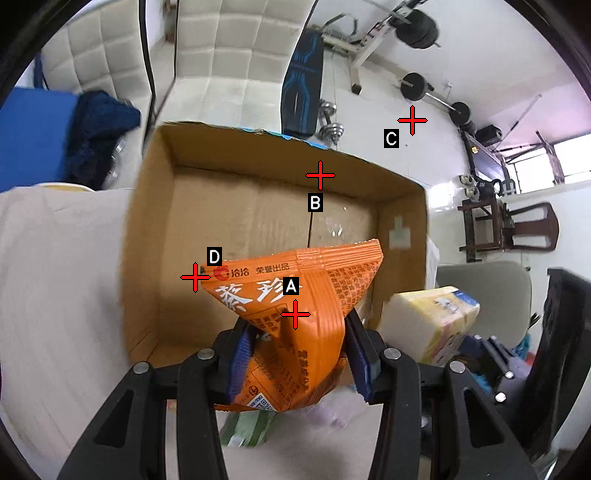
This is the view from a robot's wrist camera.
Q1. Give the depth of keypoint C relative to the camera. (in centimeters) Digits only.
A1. 152.2

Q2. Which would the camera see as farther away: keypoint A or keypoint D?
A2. keypoint D

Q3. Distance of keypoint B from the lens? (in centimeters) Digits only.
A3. 27.7

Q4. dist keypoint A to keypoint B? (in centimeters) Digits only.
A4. 23.1

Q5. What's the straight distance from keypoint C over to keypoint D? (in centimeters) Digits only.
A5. 203.0

